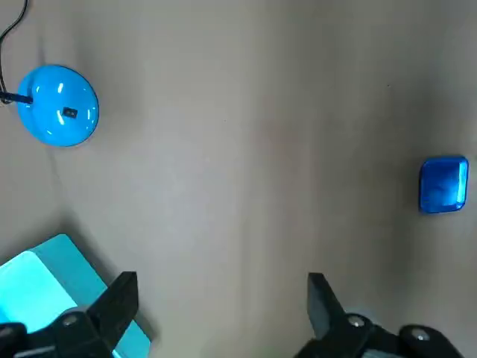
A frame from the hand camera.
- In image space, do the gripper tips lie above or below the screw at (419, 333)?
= above
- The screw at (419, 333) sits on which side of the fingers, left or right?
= right
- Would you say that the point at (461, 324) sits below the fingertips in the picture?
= yes
